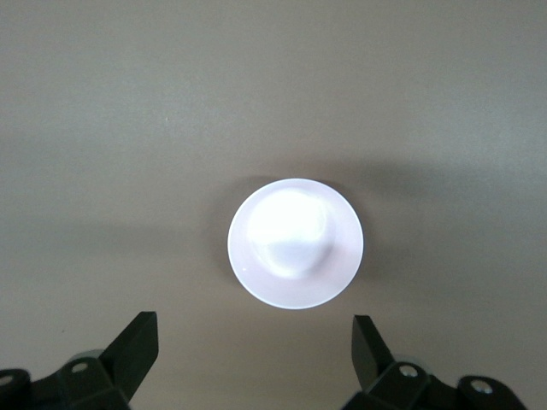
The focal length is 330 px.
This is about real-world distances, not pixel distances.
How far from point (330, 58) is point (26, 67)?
280 mm

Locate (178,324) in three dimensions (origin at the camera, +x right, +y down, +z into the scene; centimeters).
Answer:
(-10.2, 12.0, 34.3)

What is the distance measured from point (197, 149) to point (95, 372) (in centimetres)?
23.9

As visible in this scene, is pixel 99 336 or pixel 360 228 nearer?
pixel 360 228

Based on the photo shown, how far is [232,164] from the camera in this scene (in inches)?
12.48

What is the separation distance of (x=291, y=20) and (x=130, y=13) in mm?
145

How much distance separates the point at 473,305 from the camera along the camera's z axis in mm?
338

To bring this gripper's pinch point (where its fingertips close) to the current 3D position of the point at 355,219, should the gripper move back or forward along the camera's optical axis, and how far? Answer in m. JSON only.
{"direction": "forward", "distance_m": 0.137}

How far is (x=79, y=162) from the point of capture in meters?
0.32

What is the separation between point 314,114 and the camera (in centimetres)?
30.9

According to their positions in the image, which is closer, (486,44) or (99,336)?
(486,44)

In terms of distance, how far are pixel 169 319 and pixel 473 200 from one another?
0.33 meters

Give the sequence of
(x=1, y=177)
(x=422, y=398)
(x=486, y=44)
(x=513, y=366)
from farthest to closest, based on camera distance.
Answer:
(x=513, y=366) → (x=1, y=177) → (x=486, y=44) → (x=422, y=398)

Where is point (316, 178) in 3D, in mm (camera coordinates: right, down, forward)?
(39, -30, 321)

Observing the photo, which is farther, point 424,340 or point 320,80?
point 424,340

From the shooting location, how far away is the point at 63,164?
0.32 meters

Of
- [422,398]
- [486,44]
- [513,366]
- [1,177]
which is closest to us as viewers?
[422,398]

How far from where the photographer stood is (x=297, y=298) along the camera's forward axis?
305mm

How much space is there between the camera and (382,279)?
1.099ft

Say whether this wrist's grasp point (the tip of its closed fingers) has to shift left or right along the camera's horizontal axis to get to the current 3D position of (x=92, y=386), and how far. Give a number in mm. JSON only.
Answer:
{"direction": "left", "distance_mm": 42}

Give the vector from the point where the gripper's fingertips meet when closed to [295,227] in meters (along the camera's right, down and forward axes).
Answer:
(0.029, -0.044, 0.160)

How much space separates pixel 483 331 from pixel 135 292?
0.36 metres

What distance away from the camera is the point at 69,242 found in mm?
329

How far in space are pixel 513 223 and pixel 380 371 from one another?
0.29 meters

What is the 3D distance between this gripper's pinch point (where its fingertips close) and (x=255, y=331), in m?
0.19

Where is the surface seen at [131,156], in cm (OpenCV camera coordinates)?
(-13.9, -5.0, 31.6)

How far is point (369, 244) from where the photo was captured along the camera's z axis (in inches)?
12.98
